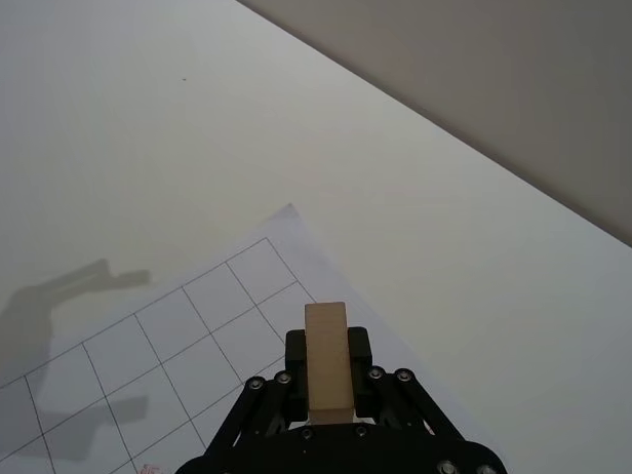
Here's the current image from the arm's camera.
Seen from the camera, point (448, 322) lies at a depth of 25.7cm.
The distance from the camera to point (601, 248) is 28.5cm.
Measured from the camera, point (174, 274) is 27.4cm away.
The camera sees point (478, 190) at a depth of 31.4cm.
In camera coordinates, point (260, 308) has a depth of 26.1cm.
